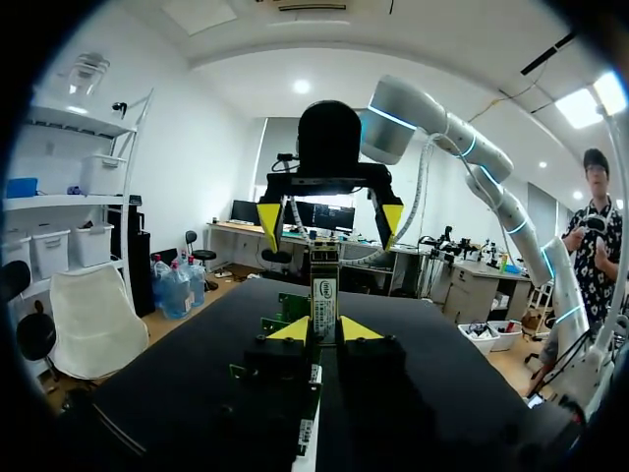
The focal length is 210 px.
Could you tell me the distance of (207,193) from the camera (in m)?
2.468

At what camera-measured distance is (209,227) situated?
2590 mm

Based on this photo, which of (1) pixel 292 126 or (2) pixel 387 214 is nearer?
(2) pixel 387 214

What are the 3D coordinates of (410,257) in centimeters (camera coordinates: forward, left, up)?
(278.9, -124.1, -23.8)

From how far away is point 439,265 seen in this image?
2.343 m

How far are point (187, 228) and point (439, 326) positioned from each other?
2675 mm

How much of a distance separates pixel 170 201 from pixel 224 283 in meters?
1.249

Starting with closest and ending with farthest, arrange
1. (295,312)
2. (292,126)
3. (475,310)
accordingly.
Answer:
(295,312)
(475,310)
(292,126)

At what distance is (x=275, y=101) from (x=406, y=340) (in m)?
3.115

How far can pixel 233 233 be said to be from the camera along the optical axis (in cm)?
321.2

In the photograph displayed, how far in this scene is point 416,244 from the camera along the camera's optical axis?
2.891 m

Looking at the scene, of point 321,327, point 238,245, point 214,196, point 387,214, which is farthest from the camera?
point 238,245

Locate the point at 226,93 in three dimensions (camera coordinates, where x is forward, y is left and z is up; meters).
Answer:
(2.096, 1.348, 2.030)

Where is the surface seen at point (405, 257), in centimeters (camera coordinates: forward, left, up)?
(280.1, -116.6, -23.7)

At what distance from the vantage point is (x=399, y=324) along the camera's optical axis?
1.649 ft

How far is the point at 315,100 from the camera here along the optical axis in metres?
2.343

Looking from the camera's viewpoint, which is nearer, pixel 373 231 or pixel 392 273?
pixel 392 273

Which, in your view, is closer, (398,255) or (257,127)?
(398,255)

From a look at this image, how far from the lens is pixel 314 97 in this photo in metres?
2.266

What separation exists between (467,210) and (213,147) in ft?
12.664

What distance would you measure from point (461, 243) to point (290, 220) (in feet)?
7.338

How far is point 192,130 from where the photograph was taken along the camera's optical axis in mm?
1842

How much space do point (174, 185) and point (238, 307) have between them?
214.1cm
